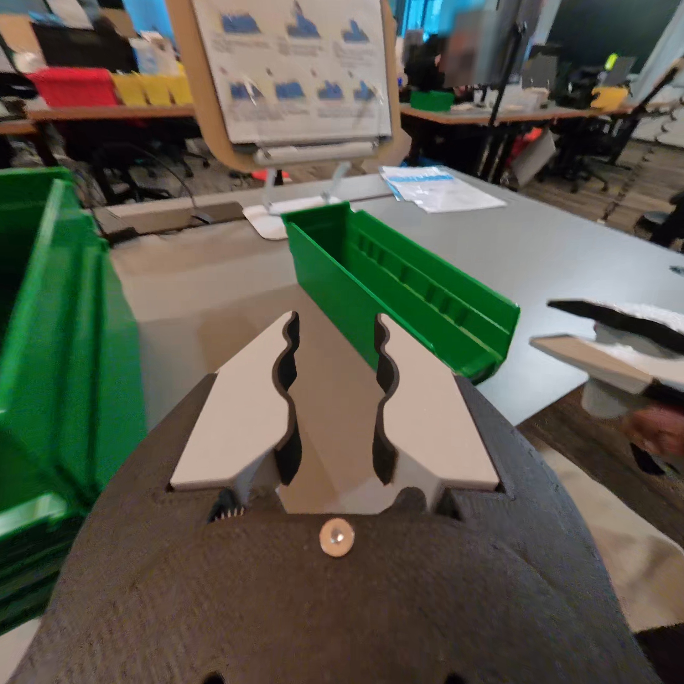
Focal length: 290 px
Depth check: is the surface at column 492, row 196 in front of the surface at column 356, row 252 from the camera's point of view? (yes/no)
Answer: no
I want to know how far the surface at column 11, row 48 is from the camera.
Answer: 231 cm
Can you tell how far the surface at column 61, row 383 is from the camera?
Answer: 14 cm
How far does the surface at column 652, row 14 lie from the point of view of this shot?
Answer: 374 cm
what is the distance from camera to the surface at column 24, row 34 minus the distance to the surface at column 176, row 89
Answer: 92 cm
